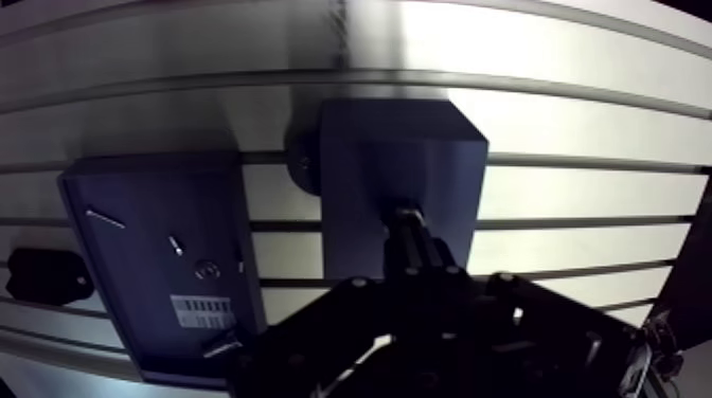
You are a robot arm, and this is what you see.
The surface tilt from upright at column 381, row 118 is 1°.
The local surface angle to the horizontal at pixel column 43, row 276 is 45°.
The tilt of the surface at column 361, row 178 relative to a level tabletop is 1°.
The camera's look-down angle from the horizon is 61°.
